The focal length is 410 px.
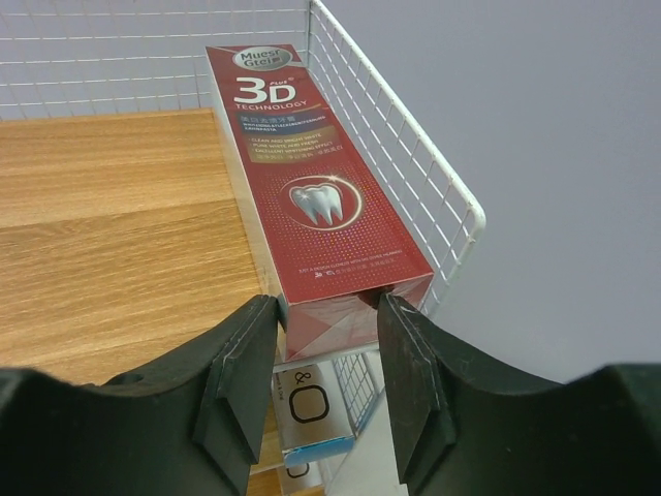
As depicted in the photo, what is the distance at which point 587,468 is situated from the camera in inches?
1.43

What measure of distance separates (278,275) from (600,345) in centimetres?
53.6

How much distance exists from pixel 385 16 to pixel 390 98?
0.624ft

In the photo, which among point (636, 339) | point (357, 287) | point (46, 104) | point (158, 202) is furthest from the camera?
point (636, 339)

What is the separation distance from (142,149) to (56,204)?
57mm

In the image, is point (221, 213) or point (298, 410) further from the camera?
point (298, 410)

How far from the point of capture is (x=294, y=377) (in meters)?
0.28

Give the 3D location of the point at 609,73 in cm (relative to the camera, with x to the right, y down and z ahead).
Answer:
(20.7, -12.7, 29.6)

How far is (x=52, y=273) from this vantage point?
0.575 feet

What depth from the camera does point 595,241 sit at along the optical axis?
0.40 metres

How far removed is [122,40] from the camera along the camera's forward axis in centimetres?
23.8

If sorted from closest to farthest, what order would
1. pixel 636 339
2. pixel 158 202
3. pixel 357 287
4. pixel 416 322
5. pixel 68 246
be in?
pixel 416 322, pixel 357 287, pixel 68 246, pixel 158 202, pixel 636 339

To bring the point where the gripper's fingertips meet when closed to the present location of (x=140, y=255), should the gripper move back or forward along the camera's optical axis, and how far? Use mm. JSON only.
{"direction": "forward", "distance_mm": 37}

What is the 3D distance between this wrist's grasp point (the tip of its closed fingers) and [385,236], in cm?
3.3

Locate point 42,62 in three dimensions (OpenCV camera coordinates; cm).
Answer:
(-16.4, -10.6, 23.0)

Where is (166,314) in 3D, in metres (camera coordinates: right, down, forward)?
(-0.067, 0.028, 0.169)

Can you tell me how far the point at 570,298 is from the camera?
0.47 meters

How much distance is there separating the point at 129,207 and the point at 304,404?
162 mm

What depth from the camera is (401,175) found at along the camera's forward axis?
0.566 feet

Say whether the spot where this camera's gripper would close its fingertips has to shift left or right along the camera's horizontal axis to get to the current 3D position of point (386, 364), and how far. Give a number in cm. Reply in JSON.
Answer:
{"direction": "right", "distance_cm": 2.2}

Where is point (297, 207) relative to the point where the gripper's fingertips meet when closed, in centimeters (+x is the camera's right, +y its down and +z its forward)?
(-0.9, -3.4, 0.9)

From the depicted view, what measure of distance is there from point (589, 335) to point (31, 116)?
1.975ft

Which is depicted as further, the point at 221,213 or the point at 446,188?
the point at 221,213

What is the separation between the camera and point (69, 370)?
14.9 cm

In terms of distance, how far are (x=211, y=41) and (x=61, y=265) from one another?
0.17 m

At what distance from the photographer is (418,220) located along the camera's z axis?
0.557 feet

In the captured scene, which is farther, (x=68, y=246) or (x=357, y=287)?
(x=68, y=246)
